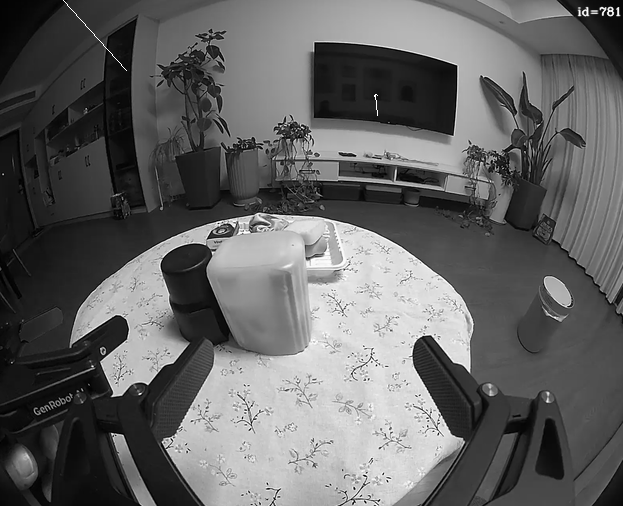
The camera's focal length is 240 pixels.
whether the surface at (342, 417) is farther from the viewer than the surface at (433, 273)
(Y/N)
N
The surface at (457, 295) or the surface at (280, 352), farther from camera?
The surface at (457, 295), by depth.
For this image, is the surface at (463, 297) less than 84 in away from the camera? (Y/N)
Y
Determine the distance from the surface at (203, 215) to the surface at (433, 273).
Estimated: 75.1 in.
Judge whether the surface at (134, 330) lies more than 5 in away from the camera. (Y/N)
Y
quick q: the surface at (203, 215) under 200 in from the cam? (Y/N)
Y
